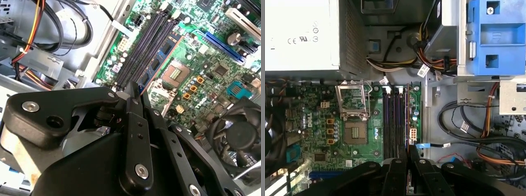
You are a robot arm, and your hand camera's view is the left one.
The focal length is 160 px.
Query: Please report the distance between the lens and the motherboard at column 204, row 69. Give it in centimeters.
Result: 28.5 cm
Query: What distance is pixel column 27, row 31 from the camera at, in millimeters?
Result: 250 mm
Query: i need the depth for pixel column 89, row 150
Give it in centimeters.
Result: 7.0 cm
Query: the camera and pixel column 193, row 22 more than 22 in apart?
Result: No
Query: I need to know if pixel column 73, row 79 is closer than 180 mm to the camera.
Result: No
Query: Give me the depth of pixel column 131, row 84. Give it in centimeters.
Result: 15.3 cm
